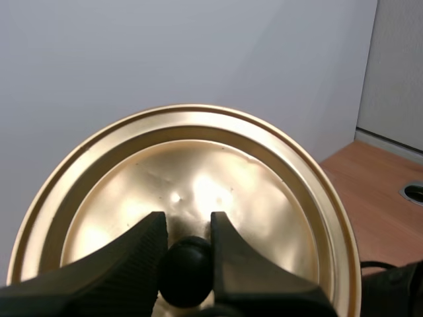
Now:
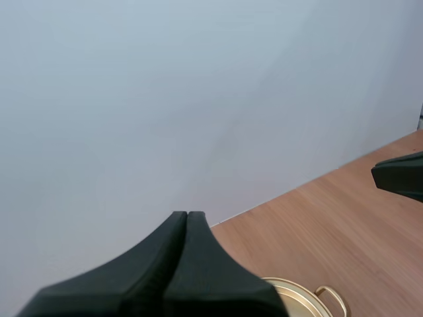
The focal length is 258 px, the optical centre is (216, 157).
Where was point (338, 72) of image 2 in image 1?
[287, 93]
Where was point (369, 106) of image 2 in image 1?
[315, 121]
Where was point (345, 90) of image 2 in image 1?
[293, 109]
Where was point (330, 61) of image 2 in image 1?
[279, 82]
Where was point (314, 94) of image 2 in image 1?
[265, 115]
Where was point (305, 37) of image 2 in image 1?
[254, 61]
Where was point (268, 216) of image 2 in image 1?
hidden
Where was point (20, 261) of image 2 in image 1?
out of view
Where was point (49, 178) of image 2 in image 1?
out of view
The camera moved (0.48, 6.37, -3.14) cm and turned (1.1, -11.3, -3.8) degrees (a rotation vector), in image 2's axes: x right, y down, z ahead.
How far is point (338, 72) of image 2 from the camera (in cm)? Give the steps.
Match in image 1: (287, 93)
Lens distortion: small
With the camera's turn undone = (287, 93) rotated by (-1.1, 11.3, 3.8) degrees = (350, 100)
Shift in y = 100 - 72 = 28 px
Pixels from centre = 100 - 157 = -57 px
Depth = (focal length * move down - pixels from centre * move ahead) / shift = (258 * 6.37 - (-57) * (-3.14)) / 28 = (1643.46 - 178.98) / 28 = 1464.48 / 28 = 52.3 cm
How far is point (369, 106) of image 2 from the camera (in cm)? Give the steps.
Match in image 1: (315, 121)
Lens distortion: small
With the camera's turn undone = (315, 121) rotated by (-1.1, 11.3, 3.8) degrees = (381, 132)
Shift in y = 132 - 106 = 26 px
Pixels from centre = 132 - 157 = -25 px
Depth = (focal length * move down - pixels from centre * move ahead) / shift = (258 * 6.37 - (-25) * (-3.14)) / 26 = (1643.46 - 78.5) / 26 = 1564.96 / 26 = 60.2 cm
